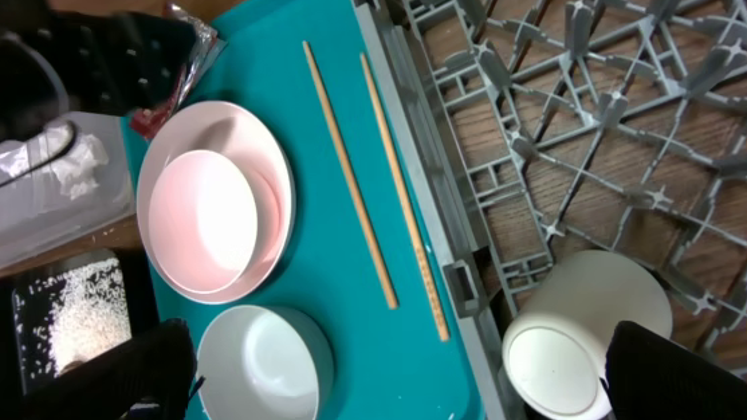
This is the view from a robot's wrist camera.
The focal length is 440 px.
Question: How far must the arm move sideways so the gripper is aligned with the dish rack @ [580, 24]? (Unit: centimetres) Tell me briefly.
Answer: Maybe 9.7cm to the right.

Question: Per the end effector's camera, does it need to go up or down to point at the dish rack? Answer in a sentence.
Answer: Go up to aim at the dish rack.

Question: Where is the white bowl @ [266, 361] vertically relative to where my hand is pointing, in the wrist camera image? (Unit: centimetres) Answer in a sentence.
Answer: Offset is 23.8cm down.

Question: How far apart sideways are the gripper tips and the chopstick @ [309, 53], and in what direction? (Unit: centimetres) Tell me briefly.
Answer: Close to 8.1cm to the left.

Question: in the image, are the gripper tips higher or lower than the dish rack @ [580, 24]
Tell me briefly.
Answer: In the image, the gripper tips appear lower than the dish rack @ [580, 24].

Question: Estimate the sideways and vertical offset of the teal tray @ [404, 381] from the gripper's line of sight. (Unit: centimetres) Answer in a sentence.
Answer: Move 0.3cm to the right and 21.6cm down to align with the teal tray.

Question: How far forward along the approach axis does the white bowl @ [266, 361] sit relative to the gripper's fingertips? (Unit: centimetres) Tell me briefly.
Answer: 21.9cm ahead.

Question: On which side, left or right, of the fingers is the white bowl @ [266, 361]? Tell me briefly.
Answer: My answer: left.

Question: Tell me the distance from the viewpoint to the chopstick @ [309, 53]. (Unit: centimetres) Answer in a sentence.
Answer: Its depth is about 38.3cm.

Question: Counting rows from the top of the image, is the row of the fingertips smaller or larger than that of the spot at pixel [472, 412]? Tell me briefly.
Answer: The row number is smaller for the fingertips.

